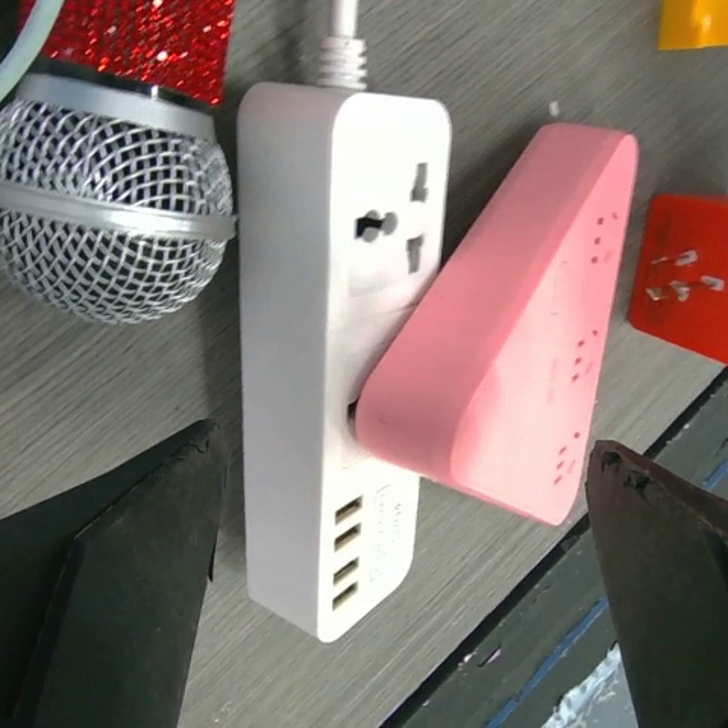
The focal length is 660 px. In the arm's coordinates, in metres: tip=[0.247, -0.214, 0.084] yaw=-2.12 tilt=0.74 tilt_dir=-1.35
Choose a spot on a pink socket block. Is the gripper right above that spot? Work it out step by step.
Pink socket block: at (473, 405)
Going straight down, the gripper lands at: (350, 400)
Gap right in the picture ≈ 0.023 m
Gap up in the picture ≈ 0.002 m
Picture right, in the arm's axes = (cos(yaw), sin(yaw)) = (cos(-2.12), sin(-2.12)) = (-0.522, -0.853)
Picture up, in the arm's axes = (-sin(yaw), cos(yaw)) = (0.853, -0.522)
Move = gap right * picture right + gap up * picture up = 0.023 * (-0.522, -0.853) + 0.002 * (0.853, -0.522) = (-0.010, -0.021) m
Target = tip + move = (0.247, -0.214) + (-0.010, -0.021) = (0.237, -0.235) m
Distance to move = sqrt((-0.010)^2 + (-0.021)^2) = 0.023 m
Lined up (within 0.02 m)? 0.023 >= 0.02, so no
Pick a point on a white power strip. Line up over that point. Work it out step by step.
White power strip: at (345, 152)
Going straight down, the gripper lands at: (350, 400)
Gap right in the picture ≈ 0.002 m
Gap up in the picture ≈ 0.062 m
Picture right, in the arm's axes = (cos(yaw), sin(yaw)) = (cos(-2.12), sin(-2.12)) = (-0.522, -0.853)
Picture up, in the arm's axes = (-sin(yaw), cos(yaw)) = (0.853, -0.522)
Move = gap right * picture right + gap up * picture up = 0.002 * (-0.522, -0.853) + 0.062 * (0.853, -0.522) = (0.052, -0.034) m
Target = tip + move = (0.247, -0.214) + (0.052, -0.034) = (0.299, -0.248) m
Distance to move = sqrt(0.052^2 + (-0.034)^2) = 0.062 m
Already lined up (within 0.02 m)? 0.062 >= 0.02, so no
